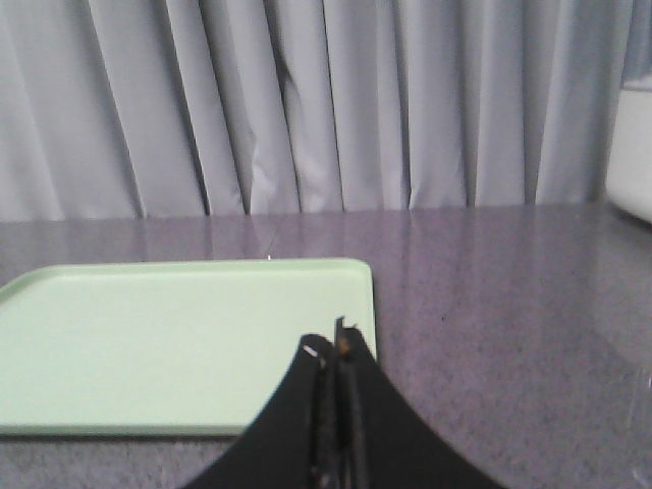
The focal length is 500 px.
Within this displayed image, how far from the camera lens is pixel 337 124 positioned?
0.752 m

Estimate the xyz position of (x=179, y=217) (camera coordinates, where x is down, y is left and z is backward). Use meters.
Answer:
(-0.024, 0.229, -0.803)

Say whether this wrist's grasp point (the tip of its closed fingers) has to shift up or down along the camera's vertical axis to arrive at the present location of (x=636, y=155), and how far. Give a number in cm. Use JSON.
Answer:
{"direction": "up", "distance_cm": 12.5}

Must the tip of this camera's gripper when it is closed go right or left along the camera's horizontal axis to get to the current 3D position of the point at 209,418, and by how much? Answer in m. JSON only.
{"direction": "left", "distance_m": 0.076}

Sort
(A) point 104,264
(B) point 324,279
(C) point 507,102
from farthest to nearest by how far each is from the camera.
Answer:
(C) point 507,102, (A) point 104,264, (B) point 324,279

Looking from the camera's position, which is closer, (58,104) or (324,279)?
(324,279)

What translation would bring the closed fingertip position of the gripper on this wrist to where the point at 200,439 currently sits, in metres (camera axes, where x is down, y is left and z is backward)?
(0.095, 0.078, -0.192)

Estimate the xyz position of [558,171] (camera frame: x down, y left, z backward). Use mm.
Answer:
(-90, -349, -748)

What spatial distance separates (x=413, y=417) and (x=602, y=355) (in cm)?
35.5

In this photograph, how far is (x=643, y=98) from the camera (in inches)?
23.22

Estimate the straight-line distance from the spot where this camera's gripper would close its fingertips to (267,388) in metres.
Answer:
0.250

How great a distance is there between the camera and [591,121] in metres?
0.723

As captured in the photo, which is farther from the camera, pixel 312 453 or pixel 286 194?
pixel 286 194

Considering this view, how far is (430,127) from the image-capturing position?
2.403ft

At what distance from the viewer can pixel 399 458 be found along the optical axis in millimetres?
66

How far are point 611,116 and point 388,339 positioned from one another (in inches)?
20.93

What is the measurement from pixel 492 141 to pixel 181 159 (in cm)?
46.9

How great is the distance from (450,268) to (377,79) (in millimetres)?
321

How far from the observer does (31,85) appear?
2.476 feet

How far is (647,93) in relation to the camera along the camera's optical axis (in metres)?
0.584

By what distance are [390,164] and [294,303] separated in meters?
0.356

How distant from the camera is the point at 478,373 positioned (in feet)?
1.173

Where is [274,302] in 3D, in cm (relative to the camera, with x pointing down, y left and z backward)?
(6.7, 4.6, -48.1)

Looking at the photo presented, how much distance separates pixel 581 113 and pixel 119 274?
649 mm

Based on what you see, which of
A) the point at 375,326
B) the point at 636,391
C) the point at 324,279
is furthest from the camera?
the point at 324,279

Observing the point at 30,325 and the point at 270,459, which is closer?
the point at 270,459

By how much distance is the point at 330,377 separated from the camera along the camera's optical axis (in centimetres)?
9.2
